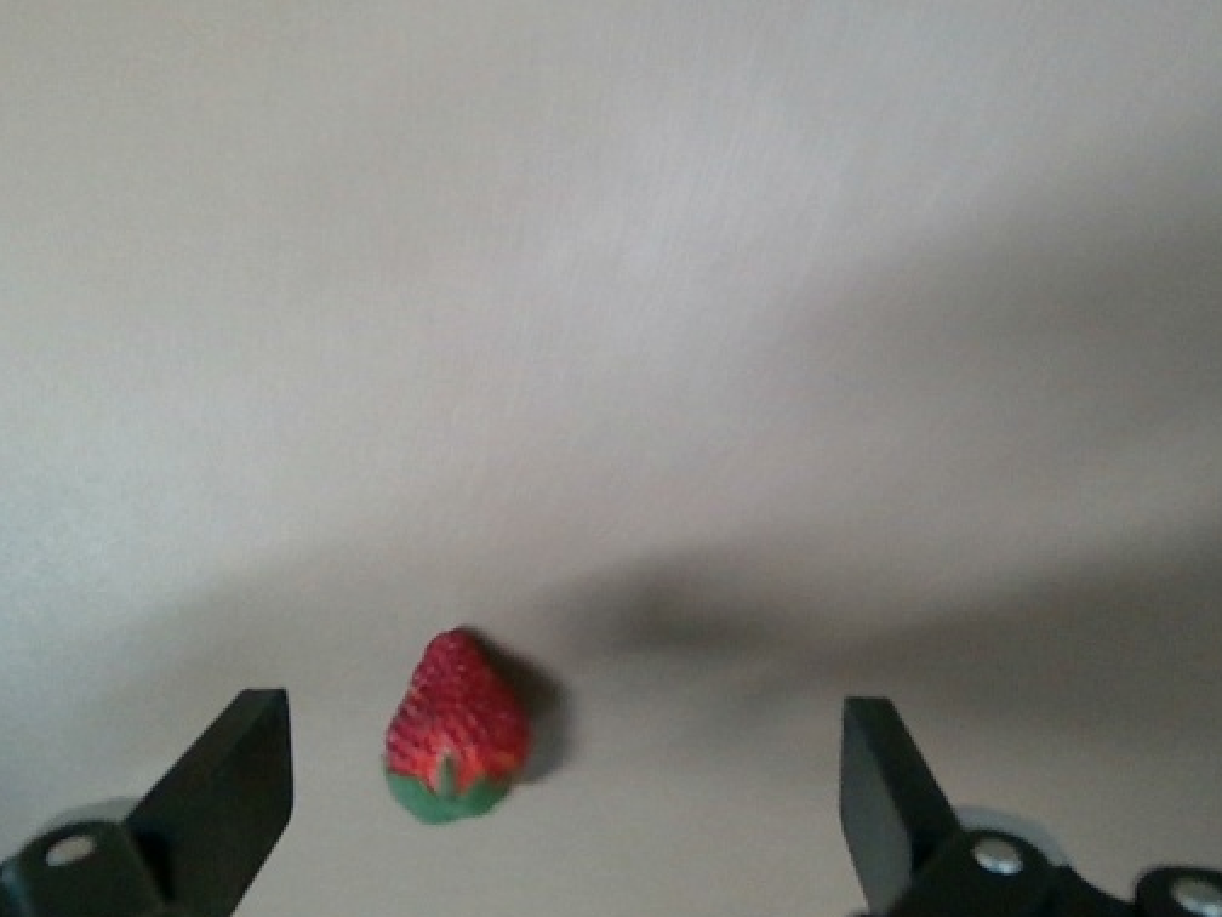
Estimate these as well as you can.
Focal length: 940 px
Can you estimate how wide the strawberry actually is?
1. 0.02 m 2. 0.03 m
Answer: 2
